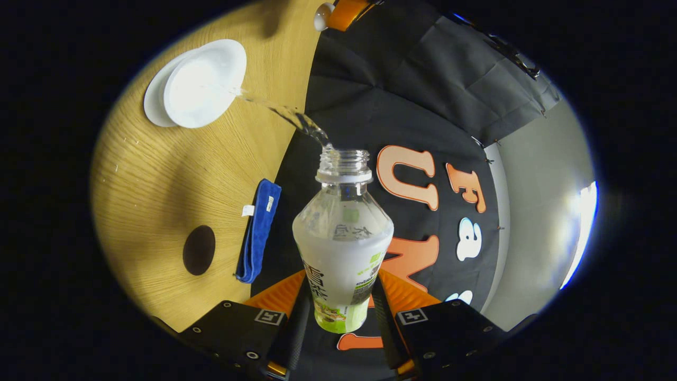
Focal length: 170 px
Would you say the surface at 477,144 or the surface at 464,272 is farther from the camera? The surface at 477,144
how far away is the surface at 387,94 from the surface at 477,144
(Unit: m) About 0.900m
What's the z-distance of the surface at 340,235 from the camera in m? About 0.075m
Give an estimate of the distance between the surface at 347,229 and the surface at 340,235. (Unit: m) About 0.004m
